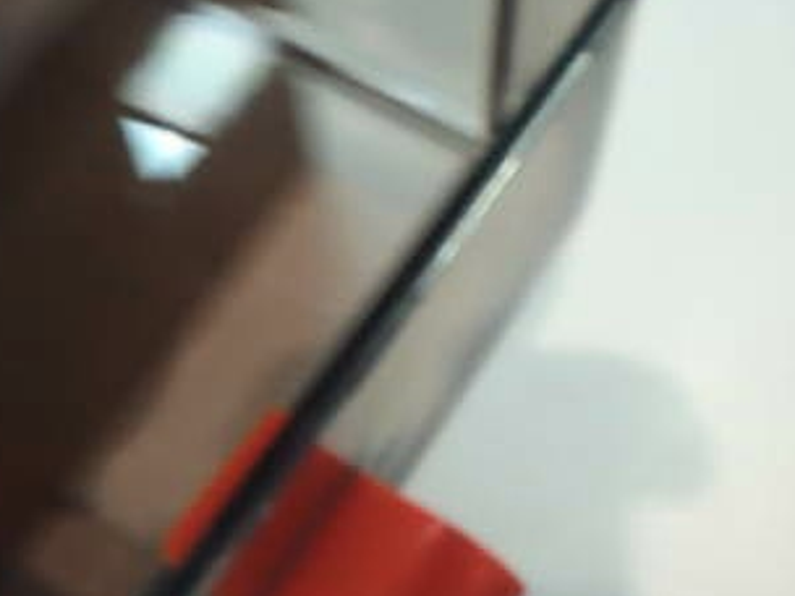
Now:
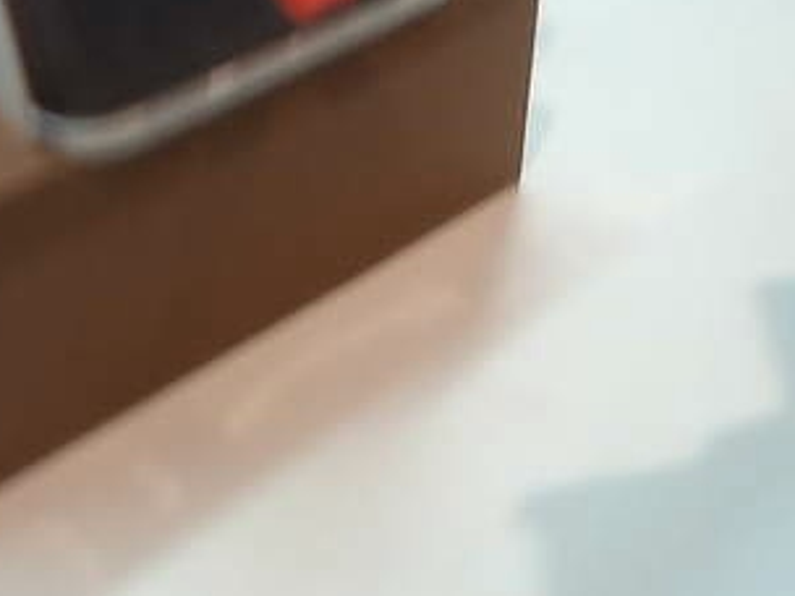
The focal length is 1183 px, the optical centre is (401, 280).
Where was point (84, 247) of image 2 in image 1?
out of view
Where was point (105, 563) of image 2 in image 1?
out of view
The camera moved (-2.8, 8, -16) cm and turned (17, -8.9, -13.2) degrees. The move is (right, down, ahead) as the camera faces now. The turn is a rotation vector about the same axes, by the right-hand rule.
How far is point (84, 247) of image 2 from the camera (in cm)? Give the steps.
Match in image 1: out of view, so can't triangulate
Estimated depth ~ 29.8 cm
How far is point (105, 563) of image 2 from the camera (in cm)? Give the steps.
Match in image 1: out of view, so can't triangulate
Estimated depth ~ 29.9 cm
